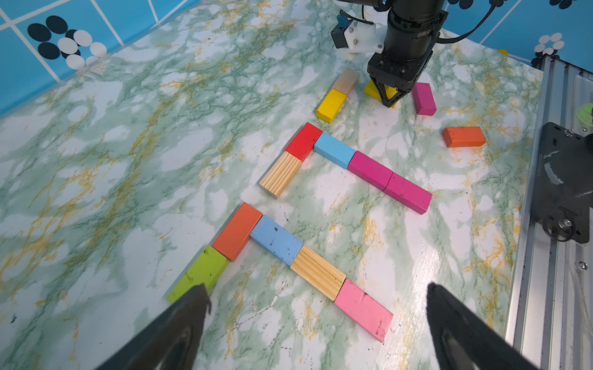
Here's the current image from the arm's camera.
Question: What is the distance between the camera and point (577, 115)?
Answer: 15.3 in.

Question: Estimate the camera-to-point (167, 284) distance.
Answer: 10.9 in.

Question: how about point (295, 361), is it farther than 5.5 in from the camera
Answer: Yes.

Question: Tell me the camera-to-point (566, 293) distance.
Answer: 10.7 in.

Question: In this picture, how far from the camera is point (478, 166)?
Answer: 13.5 in.

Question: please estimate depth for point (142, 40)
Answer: 17.1 in.

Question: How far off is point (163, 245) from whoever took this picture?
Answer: 11.5 in.

